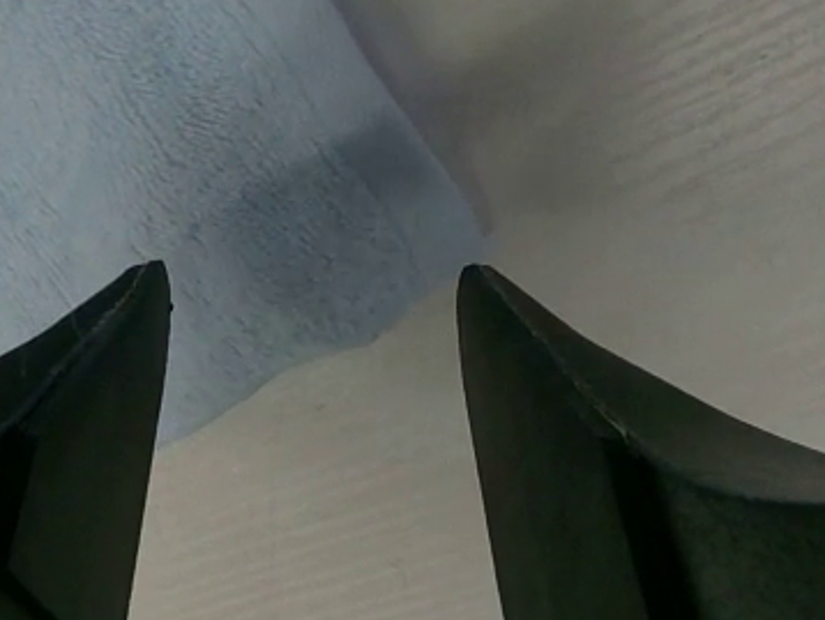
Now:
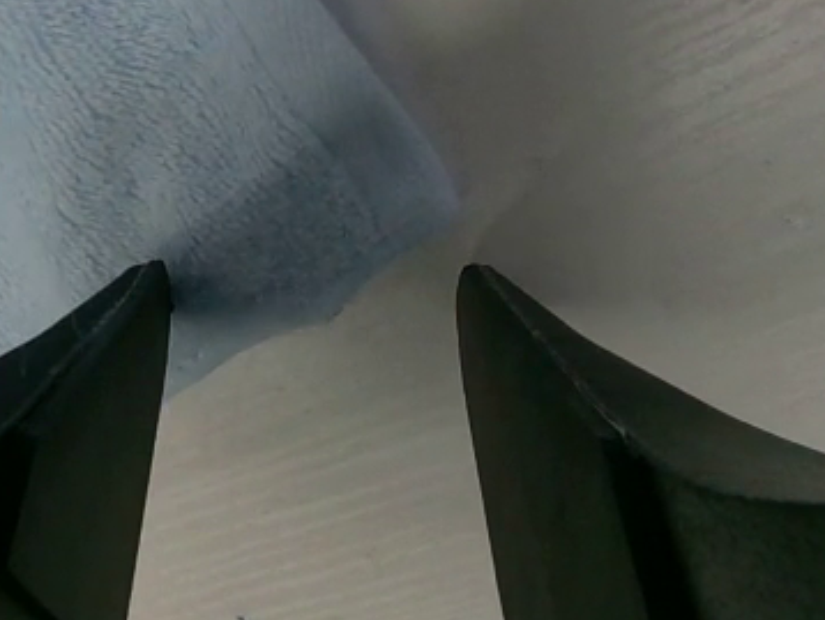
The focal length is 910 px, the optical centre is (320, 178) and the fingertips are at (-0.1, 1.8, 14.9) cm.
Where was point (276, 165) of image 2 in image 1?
[329, 207]
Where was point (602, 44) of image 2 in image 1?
[607, 106]
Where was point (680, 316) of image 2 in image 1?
[680, 343]
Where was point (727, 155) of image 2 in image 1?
[715, 200]
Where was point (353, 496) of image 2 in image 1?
[384, 509]
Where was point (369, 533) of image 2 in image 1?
[398, 544]
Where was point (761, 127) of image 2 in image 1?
[745, 179]
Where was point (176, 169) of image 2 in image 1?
[236, 214]
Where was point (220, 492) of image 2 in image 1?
[260, 505]
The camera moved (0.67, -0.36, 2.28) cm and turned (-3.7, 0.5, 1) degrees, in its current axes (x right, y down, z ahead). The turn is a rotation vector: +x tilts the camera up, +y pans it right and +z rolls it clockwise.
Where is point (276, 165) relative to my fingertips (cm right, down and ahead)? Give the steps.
Match in image 1: (329, 207)
Lens distortion: small
With the camera's turn undone = (329, 207) rotated by (3.7, -0.5, -1) degrees = (321, 148)
Disparity in x = 321 - 276 = 45 px
Pixels from centre = 321 - 320 = 1 px
Depth = (focal length · move right - pixels from centre · move ahead) / disparity = (910 · 0.67 - 1 · 2.28) / 45 = (609.7 - 2.28) / 45 = 607.42 / 45 = 13.5 cm
Right of the camera = (x - centre x) · depth / focal length = (276 - 320) · 13.5 / 910 = -0.7 cm
Down from the camera = (y - centre y) · depth / focal length = (165 - 178) · 13.5 / 910 = -0.2 cm
From the fingertips = (right, down, depth) - fingertips = (-0.7, -0.2, 13.5) - (-0.1, 1.8, 14.9) = (-0.6, -2.0, -1.4) cm
Between the fingers? no
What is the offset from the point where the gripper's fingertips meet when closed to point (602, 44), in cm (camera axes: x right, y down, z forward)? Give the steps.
Match in image 1: (607, 106)
Lens distortion: small
With the camera's turn undone = (607, 106) rotated by (3.7, -0.5, -1) degrees = (599, 42)
Disparity in x = 599 - 602 = -3 px, too small to triangulate
Estimated depth ≈ 13.0 cm
Right of the camera = (x - centre x) · depth / focal length = (602 - 320) · 13.0 / 910 = 4.0 cm
Down from the camera = (y - centre y) · depth / focal length = (44 - 178) · 13.0 / 910 = -1.9 cm
From the fingertips = (right, down, depth) - fingertips = (4.0, -1.9, 13.0) - (-0.1, 1.8, 14.9) = (4.1, -3.7, -1.9) cm
Between the fingers? no
